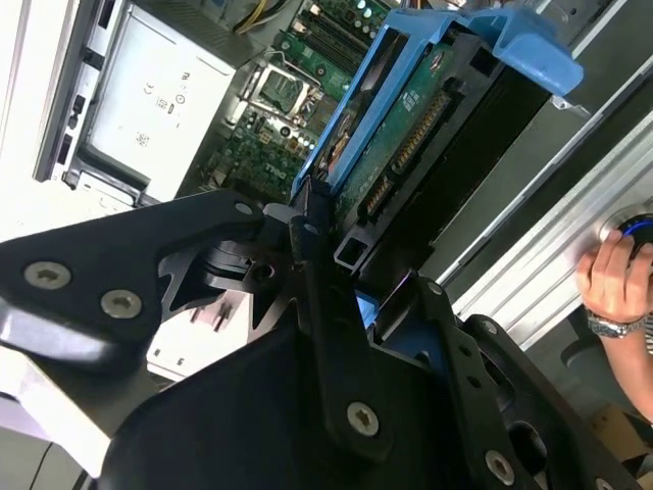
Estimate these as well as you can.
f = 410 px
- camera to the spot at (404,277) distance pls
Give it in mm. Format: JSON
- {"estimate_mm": 131}
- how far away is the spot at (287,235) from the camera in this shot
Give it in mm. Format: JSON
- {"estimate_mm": 119}
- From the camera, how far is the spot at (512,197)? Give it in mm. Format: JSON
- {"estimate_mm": 327}
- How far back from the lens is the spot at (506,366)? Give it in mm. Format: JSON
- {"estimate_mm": 106}
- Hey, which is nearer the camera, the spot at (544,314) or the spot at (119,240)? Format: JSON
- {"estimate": "spot at (119,240)"}
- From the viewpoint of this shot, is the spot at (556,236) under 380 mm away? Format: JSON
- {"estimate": false}
